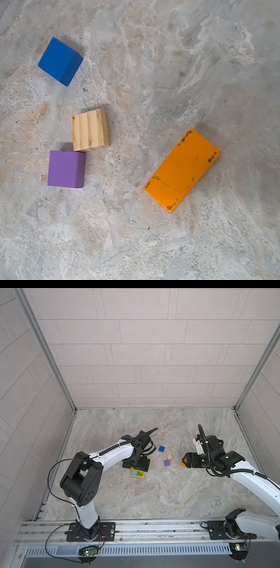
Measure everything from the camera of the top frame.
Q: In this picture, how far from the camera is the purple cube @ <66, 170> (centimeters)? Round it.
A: 23 cm
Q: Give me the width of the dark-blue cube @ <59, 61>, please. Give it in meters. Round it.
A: 0.03 m
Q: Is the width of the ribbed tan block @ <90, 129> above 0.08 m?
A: No
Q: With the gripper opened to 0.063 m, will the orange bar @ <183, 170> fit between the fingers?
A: Yes
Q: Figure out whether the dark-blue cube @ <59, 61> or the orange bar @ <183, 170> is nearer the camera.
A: The orange bar
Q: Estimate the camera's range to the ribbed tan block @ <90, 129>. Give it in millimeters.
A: 222 mm
